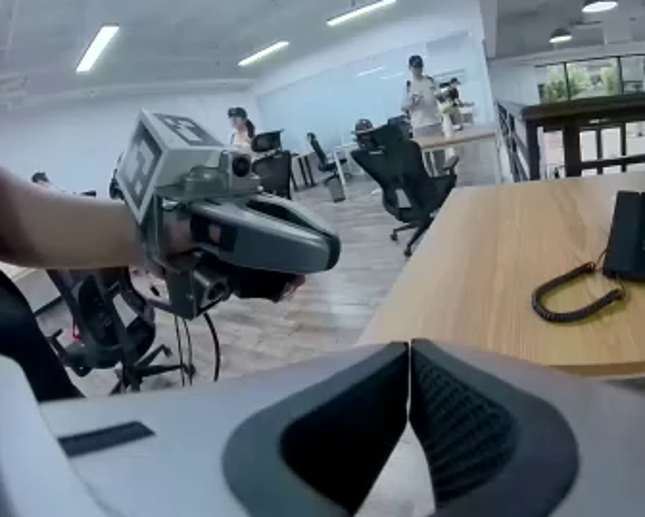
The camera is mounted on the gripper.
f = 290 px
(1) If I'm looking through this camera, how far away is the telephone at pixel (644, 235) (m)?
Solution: about 0.287 metres
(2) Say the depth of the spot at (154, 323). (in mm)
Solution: about 1658 millimetres
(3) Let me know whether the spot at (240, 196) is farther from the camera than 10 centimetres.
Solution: yes
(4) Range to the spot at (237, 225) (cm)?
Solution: about 19.0 centimetres
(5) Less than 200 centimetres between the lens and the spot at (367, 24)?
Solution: no
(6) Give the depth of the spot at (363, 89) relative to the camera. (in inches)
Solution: about 181.6 inches
